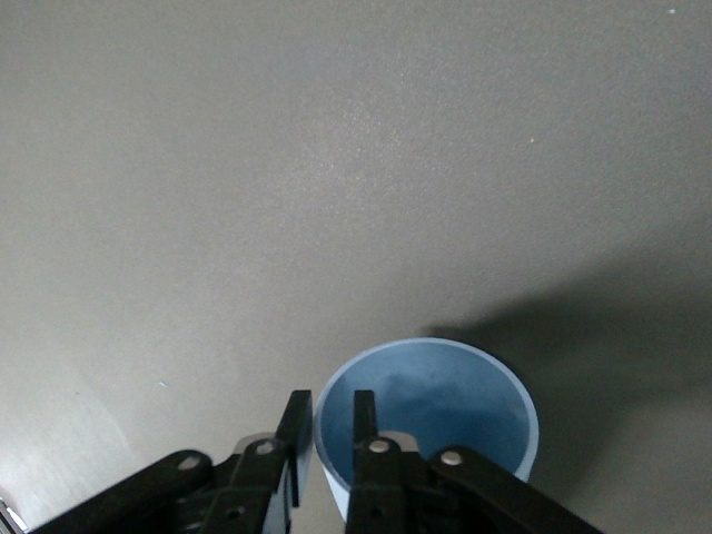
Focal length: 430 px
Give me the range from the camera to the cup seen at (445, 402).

The cup seen at (445, 402) appears at a camera distance of 18.7 centimetres.

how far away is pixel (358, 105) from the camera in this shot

From the lens, pixel (358, 105) is about 17.8 centimetres away.

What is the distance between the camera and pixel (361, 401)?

Measured from the camera, pixel (361, 401) is 15.0 centimetres away.

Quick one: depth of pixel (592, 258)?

The z-distance from the camera to pixel (592, 258) is 15.3 centimetres.

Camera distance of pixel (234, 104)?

Pixel (234, 104) appears at a camera distance of 21.2 centimetres.

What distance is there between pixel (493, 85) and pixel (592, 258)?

Taking depth into account, pixel (493, 85) and pixel (592, 258) are 7.1 centimetres apart.

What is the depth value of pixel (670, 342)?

Relative to the camera, pixel (670, 342) sits at a depth of 14.9 centimetres.

